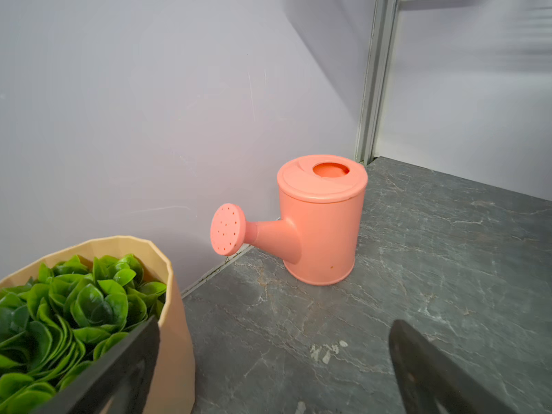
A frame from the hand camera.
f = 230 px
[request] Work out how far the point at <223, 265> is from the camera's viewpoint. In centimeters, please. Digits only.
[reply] 32.4
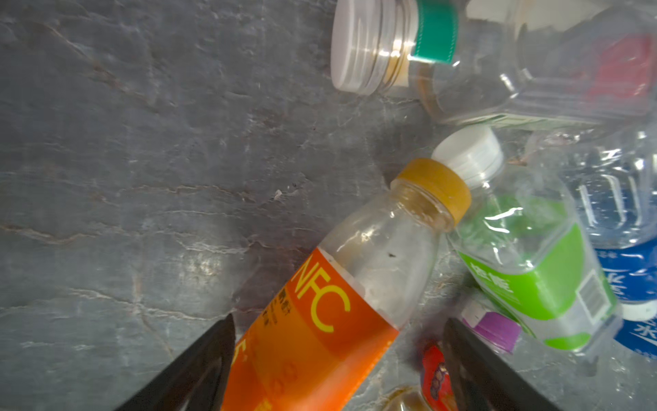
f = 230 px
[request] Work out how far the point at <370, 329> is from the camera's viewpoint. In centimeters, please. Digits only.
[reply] 9.8
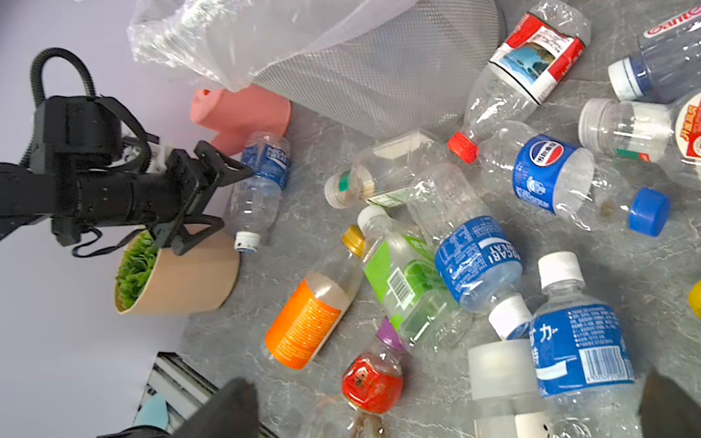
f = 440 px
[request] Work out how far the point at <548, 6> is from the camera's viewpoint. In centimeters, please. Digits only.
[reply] 37.5
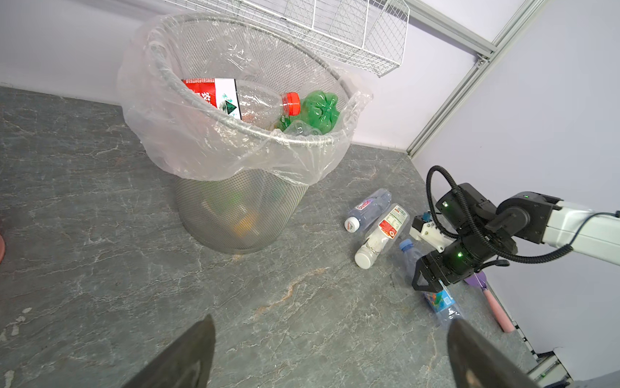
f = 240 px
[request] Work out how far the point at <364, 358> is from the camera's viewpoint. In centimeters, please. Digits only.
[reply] 43.2
